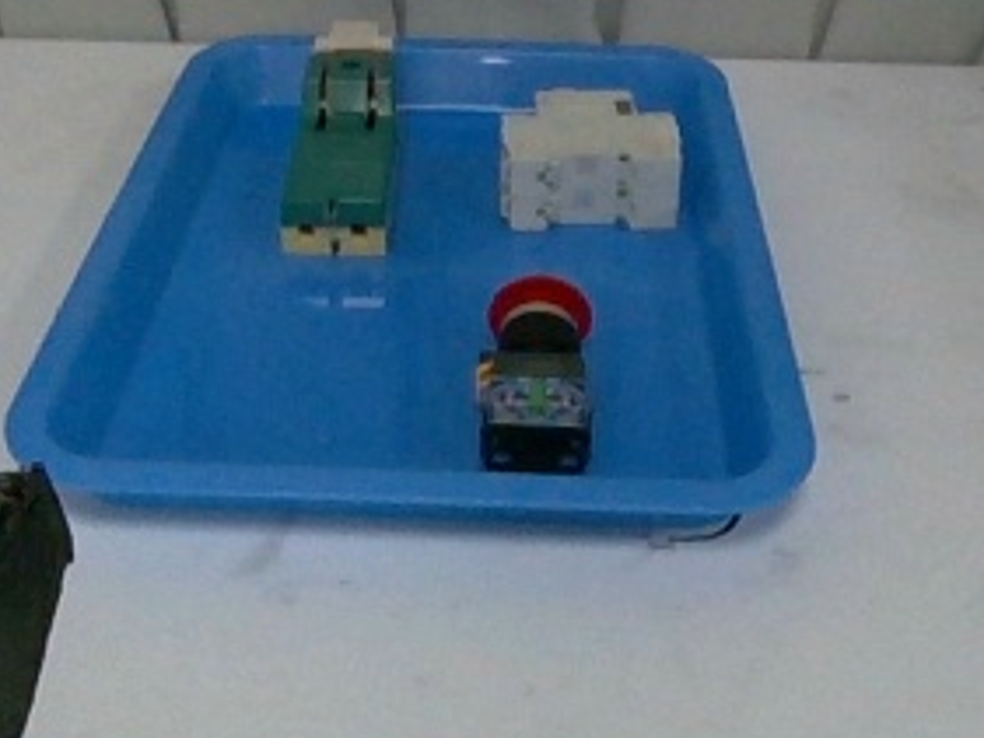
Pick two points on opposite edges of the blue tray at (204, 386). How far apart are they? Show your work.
Actual span ≈ 26.3 cm
Edges: (87, 258), (780, 297)
Span in the image = sqrt((780 - 87)^2 + (297 - 258)^2) = 694 px
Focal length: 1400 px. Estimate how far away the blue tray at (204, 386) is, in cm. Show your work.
Distance = focal length * actual span / span in the image = 1400 * 26.3 / 694 = 53.1 cm
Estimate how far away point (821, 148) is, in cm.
68.0
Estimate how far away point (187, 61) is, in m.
0.750
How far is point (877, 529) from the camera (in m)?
0.463
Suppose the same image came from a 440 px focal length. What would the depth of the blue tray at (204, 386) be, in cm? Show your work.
Distance = focal length * actual span / span in the image = 440 * 26.3 / 694 = 16.7 cm
